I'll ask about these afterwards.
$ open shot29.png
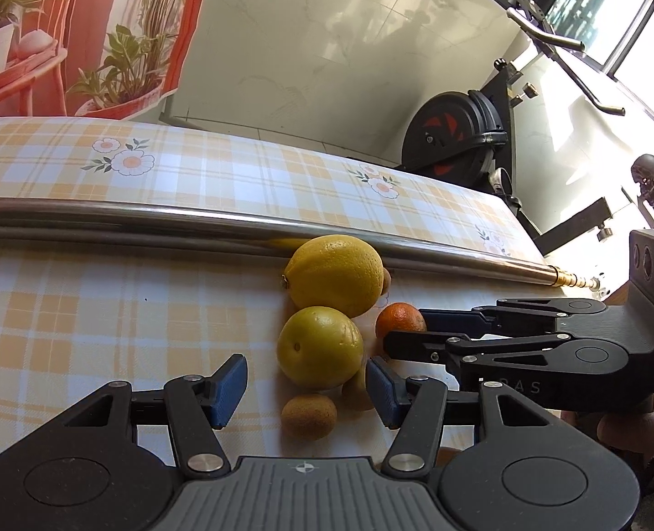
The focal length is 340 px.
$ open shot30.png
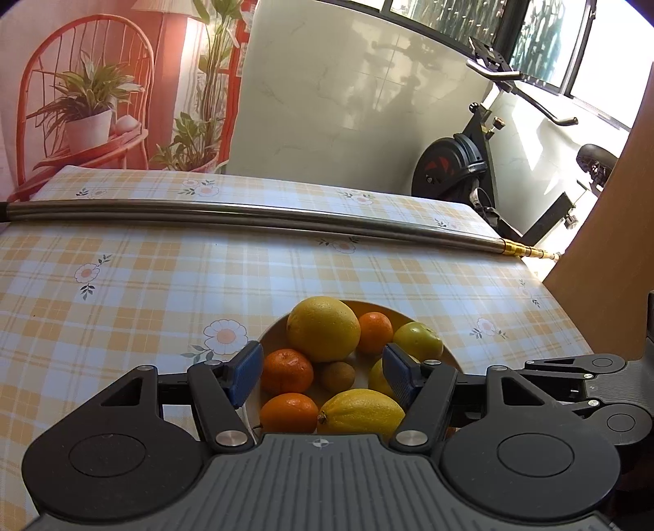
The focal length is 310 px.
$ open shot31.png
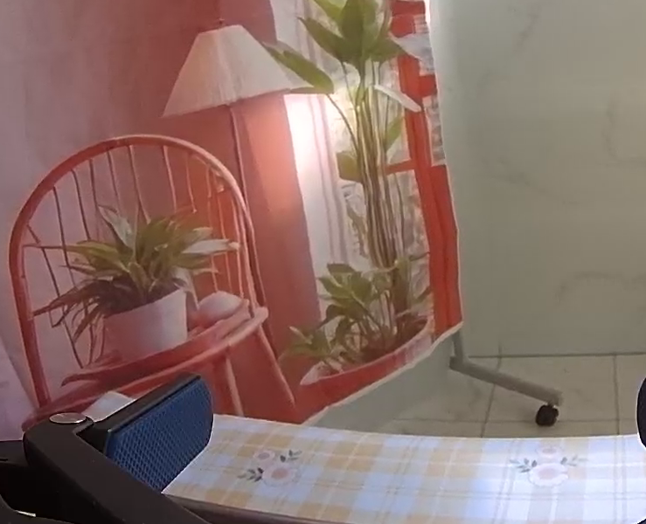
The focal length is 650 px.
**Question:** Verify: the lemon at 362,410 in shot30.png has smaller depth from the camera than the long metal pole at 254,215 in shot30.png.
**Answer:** Yep

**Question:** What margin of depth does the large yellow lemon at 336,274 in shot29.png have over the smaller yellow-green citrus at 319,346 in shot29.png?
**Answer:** 2.9 centimeters

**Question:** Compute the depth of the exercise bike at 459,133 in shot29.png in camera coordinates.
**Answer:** 109.8 centimeters

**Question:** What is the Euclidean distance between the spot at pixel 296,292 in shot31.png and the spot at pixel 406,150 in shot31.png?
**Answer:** 35.9 centimeters

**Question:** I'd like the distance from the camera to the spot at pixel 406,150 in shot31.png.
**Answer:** 126.7 centimeters

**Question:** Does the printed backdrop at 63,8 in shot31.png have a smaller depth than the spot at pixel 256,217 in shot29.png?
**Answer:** Nope

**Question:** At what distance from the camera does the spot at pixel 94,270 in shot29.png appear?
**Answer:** 17.3 centimeters

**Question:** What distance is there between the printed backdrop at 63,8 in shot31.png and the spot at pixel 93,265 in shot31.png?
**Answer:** 36.6 centimeters

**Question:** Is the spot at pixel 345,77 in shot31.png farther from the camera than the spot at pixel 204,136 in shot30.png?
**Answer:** Yep

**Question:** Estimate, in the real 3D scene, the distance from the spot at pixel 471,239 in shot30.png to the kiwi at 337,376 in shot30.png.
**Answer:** 37.5 centimeters

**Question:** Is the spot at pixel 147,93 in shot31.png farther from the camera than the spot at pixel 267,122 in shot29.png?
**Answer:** Nope

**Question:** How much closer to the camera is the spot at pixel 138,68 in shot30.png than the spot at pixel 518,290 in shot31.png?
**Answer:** 99.7 centimeters

